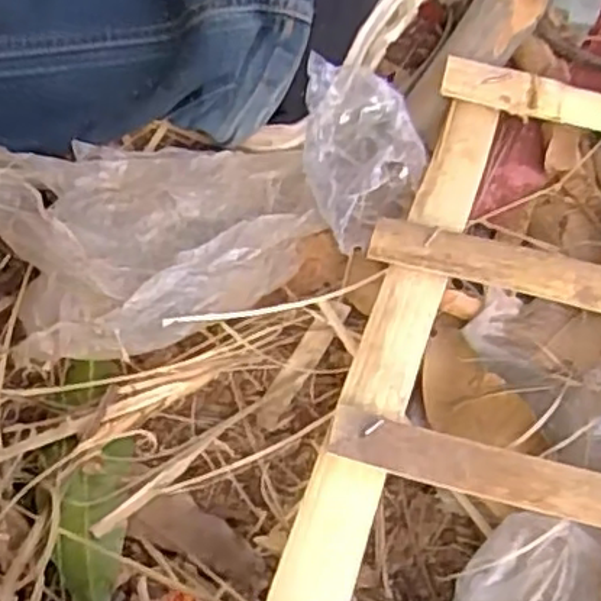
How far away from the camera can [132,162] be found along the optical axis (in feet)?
1.779

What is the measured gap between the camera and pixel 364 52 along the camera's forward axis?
0.592m

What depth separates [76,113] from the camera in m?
0.527

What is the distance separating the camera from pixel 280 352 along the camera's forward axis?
494 millimetres

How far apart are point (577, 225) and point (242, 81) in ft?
0.782

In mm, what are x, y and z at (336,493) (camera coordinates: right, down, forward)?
(16, 84, 363)

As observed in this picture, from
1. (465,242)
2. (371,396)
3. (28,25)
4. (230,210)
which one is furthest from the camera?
(230,210)

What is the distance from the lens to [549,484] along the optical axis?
1.178 ft

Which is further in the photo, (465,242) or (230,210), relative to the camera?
(230,210)

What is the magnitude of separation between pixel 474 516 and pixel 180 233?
250 mm

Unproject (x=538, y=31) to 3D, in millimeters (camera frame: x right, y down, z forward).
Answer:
(171, -194, 604)

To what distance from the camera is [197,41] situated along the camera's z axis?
518 mm

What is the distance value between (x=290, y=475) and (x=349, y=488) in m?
0.092

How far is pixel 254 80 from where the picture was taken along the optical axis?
0.537 metres

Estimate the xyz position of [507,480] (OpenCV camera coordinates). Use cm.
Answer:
(8.9, 7.7, 35.9)

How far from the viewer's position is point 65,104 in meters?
0.522

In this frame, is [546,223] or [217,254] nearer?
[217,254]

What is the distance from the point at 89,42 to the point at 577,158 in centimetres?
33.5

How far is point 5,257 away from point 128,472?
18.9 cm

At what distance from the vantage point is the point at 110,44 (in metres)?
0.518

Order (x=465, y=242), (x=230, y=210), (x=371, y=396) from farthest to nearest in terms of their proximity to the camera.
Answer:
(x=230, y=210)
(x=465, y=242)
(x=371, y=396)

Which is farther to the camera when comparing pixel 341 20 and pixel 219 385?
pixel 341 20

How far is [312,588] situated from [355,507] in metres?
0.040
